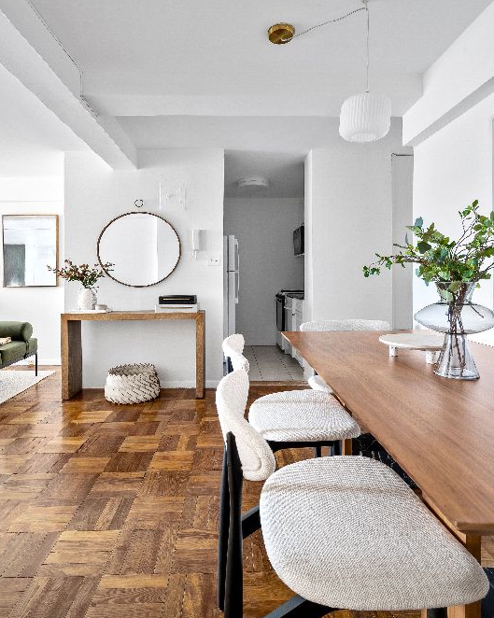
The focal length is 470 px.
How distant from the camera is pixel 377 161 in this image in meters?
4.69

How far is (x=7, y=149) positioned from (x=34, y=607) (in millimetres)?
4419

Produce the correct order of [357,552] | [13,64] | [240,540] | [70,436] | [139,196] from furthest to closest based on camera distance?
[139,196]
[70,436]
[13,64]
[240,540]
[357,552]

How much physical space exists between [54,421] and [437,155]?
3.39m

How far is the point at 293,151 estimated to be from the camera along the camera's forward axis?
4788 millimetres

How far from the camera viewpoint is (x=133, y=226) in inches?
183

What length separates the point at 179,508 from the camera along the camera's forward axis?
2.28 meters

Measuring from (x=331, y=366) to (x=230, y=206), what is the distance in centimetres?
615

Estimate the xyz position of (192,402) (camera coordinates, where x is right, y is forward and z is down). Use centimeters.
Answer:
(-49, 422, 84)

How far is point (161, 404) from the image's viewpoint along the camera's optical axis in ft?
13.6

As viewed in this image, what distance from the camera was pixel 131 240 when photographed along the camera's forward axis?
4.65 metres

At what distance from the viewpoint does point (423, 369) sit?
177cm

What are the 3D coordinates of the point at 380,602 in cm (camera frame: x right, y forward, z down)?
(23, 84, 51)

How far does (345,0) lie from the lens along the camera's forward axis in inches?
82.6

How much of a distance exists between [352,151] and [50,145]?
9.77 feet

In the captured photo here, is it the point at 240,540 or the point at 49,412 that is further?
the point at 49,412

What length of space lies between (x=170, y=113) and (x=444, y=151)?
6.02 feet

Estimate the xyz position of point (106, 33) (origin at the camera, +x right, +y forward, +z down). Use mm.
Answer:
(-728, 2369, -1433)

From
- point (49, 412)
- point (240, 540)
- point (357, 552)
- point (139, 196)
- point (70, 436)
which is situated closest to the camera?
point (357, 552)

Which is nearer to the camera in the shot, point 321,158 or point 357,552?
point 357,552

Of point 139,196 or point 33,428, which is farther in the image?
point 139,196

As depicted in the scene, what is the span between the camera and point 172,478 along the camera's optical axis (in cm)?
262

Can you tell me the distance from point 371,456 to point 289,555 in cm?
146
